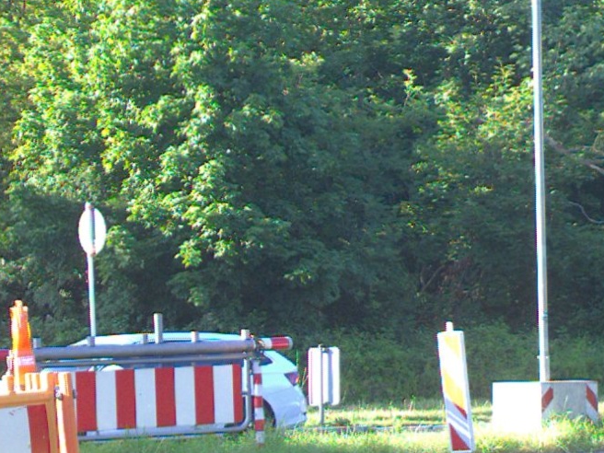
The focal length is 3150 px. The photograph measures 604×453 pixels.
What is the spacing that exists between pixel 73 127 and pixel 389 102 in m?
11.3

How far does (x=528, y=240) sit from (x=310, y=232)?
5817mm

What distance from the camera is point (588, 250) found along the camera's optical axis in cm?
6018

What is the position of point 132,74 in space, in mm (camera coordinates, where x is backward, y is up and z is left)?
(-55598, 2657, 2974)

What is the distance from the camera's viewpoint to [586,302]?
6173cm

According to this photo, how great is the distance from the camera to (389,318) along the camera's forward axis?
59620 millimetres

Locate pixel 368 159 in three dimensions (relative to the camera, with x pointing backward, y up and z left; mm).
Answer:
(-57287, 1202, -1206)

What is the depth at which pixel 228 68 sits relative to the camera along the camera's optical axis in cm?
5505

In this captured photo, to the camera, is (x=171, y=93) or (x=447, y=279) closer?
(x=171, y=93)

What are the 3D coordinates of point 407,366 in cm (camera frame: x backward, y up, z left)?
(-5611, -248, -187)

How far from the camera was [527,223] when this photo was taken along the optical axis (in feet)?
196

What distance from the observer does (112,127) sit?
56737 mm

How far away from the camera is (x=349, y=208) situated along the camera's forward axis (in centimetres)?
5730

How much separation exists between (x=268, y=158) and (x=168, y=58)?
259cm

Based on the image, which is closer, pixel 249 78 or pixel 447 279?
pixel 249 78

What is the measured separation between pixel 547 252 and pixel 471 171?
5544mm

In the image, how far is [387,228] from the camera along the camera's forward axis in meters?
58.9

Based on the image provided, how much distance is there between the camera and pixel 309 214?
185ft

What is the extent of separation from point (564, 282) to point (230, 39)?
32.3ft

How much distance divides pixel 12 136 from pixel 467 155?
30.3ft
